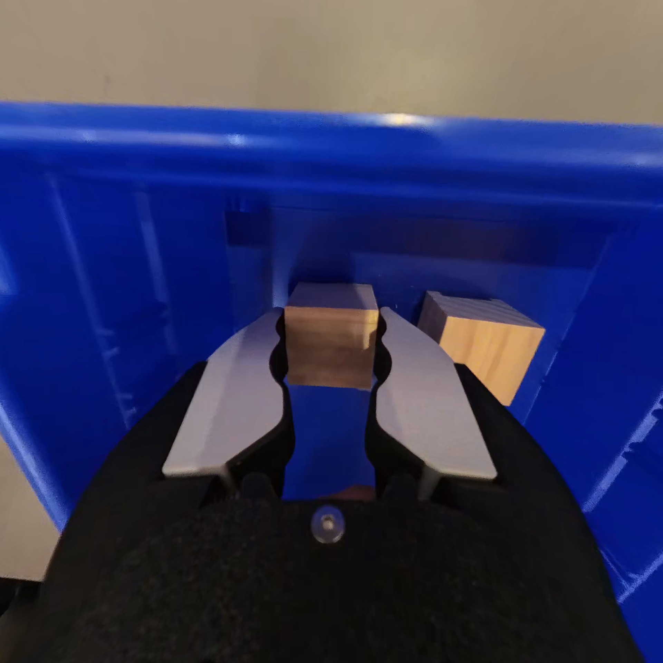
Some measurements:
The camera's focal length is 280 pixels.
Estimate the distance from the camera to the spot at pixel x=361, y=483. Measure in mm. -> 215
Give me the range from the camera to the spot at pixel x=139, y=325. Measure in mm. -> 95
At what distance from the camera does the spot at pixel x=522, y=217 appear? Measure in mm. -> 128
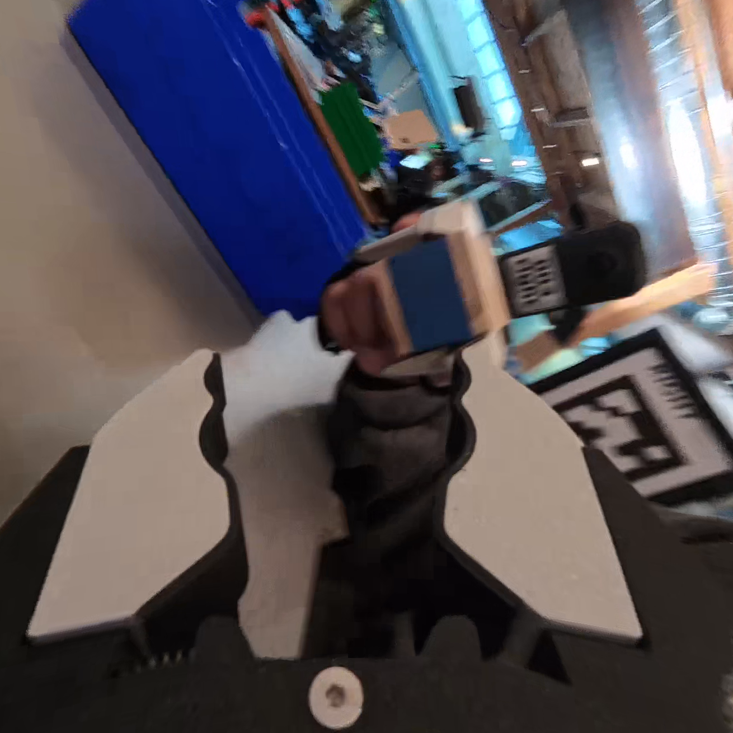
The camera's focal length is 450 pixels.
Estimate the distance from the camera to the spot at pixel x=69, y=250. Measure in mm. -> 241
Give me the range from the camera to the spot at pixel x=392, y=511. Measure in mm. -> 412
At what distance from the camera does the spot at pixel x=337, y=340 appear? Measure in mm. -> 298
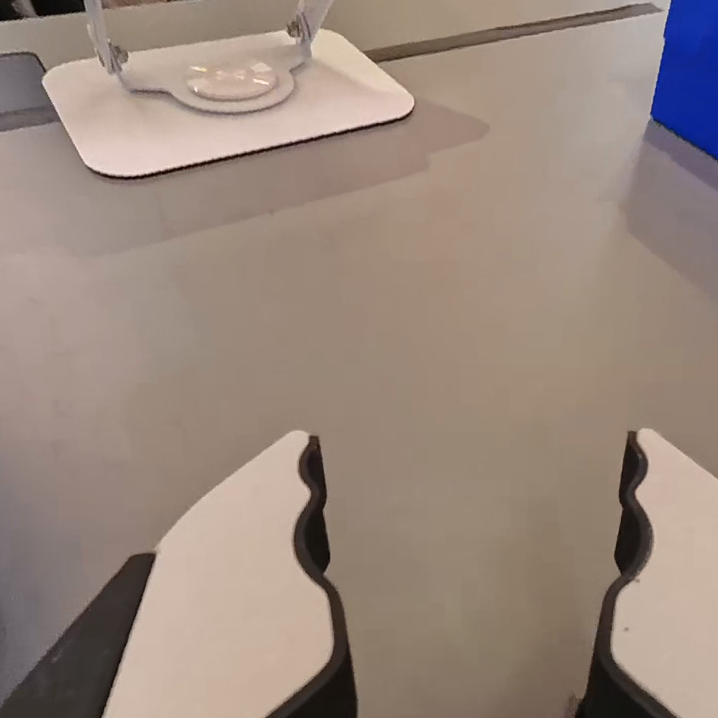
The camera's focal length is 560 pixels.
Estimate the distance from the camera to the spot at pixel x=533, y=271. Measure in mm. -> 323
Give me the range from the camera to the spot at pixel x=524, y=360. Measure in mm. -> 274
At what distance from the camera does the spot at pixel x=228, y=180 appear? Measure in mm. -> 403
